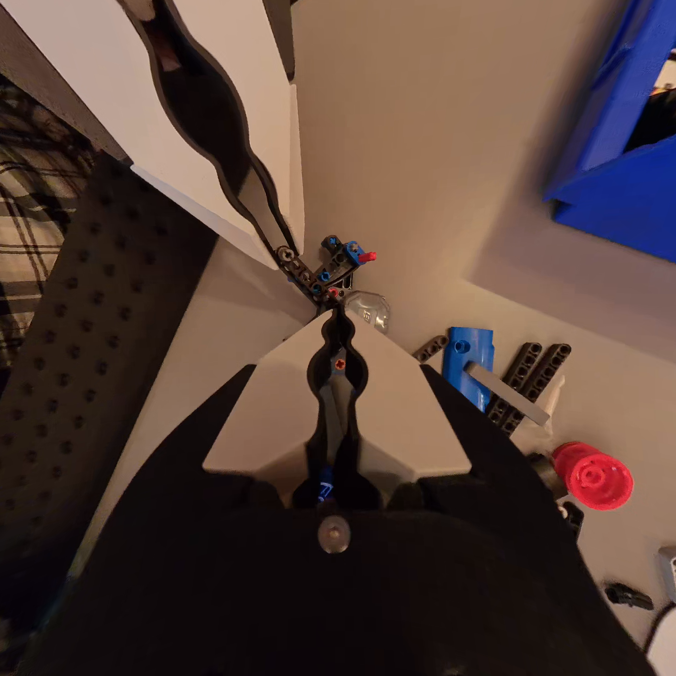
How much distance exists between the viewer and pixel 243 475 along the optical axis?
63 millimetres

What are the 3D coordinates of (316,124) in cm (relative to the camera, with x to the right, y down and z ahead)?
(-1.5, -14.7, 19.5)

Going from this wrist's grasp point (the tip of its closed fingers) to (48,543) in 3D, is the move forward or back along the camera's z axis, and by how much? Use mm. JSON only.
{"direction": "forward", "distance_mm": 59}

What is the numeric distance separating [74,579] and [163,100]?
0.342 m

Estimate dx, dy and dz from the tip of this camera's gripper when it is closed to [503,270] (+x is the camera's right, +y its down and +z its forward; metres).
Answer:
(0.105, -0.028, 0.028)

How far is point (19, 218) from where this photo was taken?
0.213 m

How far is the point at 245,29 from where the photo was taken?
0.288 feet

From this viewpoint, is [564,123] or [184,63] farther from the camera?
[564,123]

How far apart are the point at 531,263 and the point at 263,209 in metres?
0.181

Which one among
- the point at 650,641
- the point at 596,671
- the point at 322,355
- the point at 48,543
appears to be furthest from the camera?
the point at 48,543

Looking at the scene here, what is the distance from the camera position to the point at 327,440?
0.194m

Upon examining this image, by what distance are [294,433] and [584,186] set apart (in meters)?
0.165

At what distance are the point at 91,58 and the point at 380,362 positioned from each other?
0.398 ft

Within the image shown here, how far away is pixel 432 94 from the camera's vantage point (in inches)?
7.24

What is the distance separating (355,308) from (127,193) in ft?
0.578

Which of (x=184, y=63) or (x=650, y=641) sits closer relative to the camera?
(x=184, y=63)

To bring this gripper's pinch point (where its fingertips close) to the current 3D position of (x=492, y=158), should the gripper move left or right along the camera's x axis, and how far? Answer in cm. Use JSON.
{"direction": "right", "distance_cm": 9.8}

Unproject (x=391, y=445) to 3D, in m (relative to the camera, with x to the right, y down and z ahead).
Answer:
(0.013, 0.026, 0.069)

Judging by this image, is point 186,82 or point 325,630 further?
point 186,82

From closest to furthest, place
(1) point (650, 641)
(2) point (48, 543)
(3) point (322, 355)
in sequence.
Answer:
1. (3) point (322, 355)
2. (1) point (650, 641)
3. (2) point (48, 543)

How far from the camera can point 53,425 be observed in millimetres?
205

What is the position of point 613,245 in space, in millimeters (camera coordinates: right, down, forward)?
(166, -56, 171)

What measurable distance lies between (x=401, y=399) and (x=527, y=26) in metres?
0.250

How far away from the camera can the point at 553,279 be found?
0.577ft

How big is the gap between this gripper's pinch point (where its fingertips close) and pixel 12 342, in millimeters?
253

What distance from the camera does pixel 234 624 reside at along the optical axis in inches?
1.57

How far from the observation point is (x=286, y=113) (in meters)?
0.103
